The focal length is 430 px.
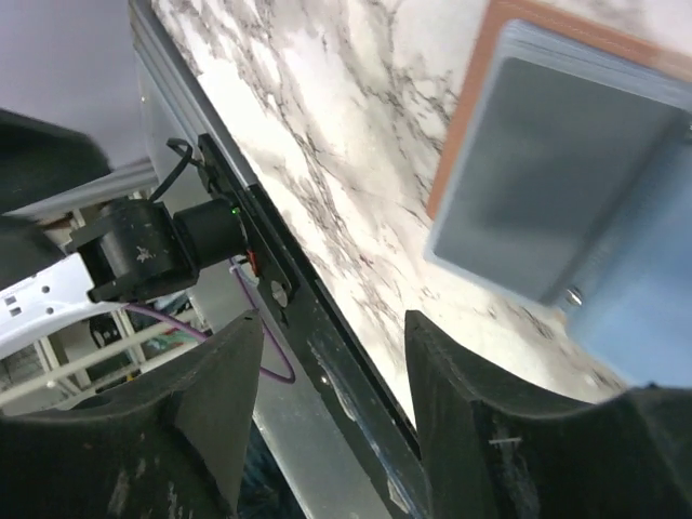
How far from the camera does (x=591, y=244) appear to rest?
0.143m

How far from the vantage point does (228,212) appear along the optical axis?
42.0 cm

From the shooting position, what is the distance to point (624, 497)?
3.5 centimetres

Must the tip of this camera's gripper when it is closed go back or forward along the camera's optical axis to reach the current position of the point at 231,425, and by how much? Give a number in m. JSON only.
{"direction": "back", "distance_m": 0.042}

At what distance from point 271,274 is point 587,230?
0.331m

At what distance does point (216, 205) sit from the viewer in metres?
0.419

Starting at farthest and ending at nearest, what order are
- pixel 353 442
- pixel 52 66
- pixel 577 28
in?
pixel 52 66 > pixel 353 442 > pixel 577 28

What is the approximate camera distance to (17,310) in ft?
1.122

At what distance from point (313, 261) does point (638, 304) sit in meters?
0.257

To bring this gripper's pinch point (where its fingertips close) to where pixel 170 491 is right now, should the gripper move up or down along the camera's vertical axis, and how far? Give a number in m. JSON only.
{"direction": "down", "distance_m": 0.020}

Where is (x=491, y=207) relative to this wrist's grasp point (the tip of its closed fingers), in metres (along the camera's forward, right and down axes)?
(0.009, 0.059, -0.040)

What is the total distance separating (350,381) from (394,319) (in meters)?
0.130

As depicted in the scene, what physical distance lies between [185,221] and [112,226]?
64 mm

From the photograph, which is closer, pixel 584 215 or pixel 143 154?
pixel 584 215

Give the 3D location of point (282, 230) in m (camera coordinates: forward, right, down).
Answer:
(0.387, -0.061, -0.029)

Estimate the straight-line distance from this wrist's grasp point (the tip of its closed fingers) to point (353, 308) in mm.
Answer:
191

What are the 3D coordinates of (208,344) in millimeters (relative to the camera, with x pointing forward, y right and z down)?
(110, -37, 21)

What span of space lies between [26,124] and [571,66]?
18.0cm

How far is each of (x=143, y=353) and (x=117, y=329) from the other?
0.189 m

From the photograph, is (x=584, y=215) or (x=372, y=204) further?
(x=372, y=204)

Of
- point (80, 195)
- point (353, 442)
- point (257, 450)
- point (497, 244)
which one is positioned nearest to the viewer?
point (497, 244)

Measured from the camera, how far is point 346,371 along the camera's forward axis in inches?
15.71

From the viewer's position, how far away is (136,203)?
14.57 inches

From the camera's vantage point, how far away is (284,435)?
2.307 ft

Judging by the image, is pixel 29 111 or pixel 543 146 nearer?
pixel 543 146

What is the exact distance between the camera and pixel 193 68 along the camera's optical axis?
0.413 meters

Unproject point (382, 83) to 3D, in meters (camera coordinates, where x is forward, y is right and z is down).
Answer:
(0.215, 0.017, -0.091)
